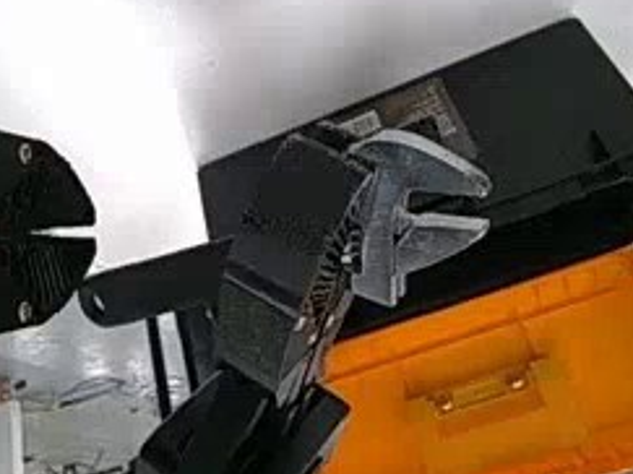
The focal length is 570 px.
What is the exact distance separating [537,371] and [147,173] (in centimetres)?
41.0

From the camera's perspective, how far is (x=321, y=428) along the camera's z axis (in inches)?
9.42

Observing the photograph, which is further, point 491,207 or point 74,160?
point 74,160

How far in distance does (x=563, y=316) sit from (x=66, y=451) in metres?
5.36

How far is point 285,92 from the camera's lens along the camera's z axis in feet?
1.42

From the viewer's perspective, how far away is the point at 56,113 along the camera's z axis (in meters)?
0.38

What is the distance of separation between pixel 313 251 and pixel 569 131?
32.0cm

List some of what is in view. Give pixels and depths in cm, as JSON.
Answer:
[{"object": "black toolbox", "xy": [543, 89], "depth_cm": 43.0}, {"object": "small label", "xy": [446, 115], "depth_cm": 43.8}]

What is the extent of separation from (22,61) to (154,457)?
26.0cm

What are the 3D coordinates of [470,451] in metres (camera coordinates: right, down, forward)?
(0.143, 0.203, 0.546)

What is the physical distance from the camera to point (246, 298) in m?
0.16

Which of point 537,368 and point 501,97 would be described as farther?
point 537,368

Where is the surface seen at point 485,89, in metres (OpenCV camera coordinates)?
(0.128, -0.113, 0.442)

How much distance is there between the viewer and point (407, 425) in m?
0.57

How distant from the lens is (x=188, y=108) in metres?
0.42

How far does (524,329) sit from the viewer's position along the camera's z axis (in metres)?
0.58

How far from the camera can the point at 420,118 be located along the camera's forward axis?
44.0 centimetres
